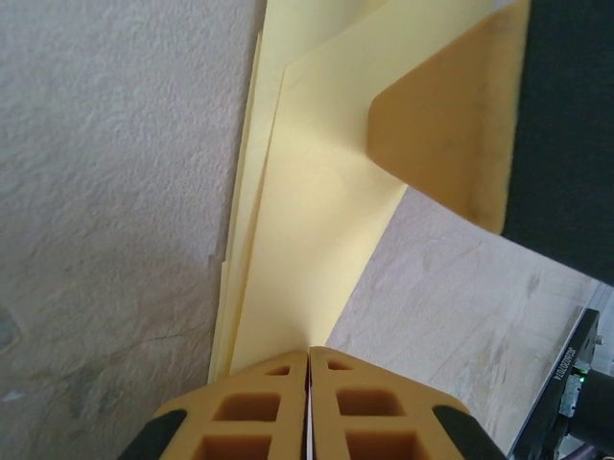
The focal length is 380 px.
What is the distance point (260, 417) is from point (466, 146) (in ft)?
0.21

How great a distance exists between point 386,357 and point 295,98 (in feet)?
0.31

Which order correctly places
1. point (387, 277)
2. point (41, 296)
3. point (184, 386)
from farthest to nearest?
point (387, 277) > point (184, 386) > point (41, 296)

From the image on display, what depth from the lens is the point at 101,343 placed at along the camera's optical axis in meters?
0.07

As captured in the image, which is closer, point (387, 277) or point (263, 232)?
point (263, 232)

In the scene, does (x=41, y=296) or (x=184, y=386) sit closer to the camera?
(x=41, y=296)

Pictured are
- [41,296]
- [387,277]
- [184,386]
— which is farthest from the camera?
[387,277]

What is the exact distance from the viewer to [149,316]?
0.07 meters

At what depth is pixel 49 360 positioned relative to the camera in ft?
0.20

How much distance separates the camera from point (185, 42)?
0.07 m

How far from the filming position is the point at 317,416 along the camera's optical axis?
0.200ft

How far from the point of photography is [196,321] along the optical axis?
0.257 feet

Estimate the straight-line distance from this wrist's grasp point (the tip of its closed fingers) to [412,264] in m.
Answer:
0.06

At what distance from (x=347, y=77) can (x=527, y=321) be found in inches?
9.14

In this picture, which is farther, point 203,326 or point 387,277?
point 387,277

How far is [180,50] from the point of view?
2.63 inches

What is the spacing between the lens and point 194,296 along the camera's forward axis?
0.08 m

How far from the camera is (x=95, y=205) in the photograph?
0.06 m

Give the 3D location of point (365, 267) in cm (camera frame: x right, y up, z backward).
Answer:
(1.9, -1.2, -11.5)

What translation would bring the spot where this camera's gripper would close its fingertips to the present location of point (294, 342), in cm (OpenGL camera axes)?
(-0.3, 0.5, -0.1)

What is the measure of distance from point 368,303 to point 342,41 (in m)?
0.08

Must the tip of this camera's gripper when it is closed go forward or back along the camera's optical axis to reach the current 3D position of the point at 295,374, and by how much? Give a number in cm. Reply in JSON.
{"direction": "back", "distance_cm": 1.8}

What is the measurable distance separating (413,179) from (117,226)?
56 millimetres

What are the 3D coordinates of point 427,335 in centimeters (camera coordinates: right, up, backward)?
(5.1, -4.4, -15.1)

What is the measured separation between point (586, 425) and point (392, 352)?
297 millimetres

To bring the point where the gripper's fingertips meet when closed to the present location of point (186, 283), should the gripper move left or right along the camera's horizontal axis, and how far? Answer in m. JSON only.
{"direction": "left", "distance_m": 0.024}

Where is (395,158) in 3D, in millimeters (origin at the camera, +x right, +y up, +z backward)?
(20, 15, -81)
